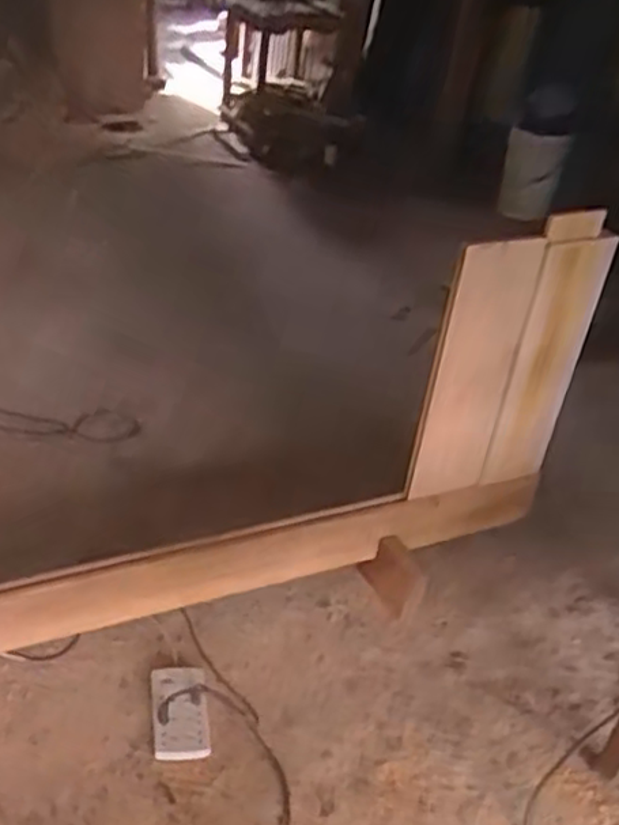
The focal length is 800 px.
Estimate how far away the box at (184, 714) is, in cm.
165.3
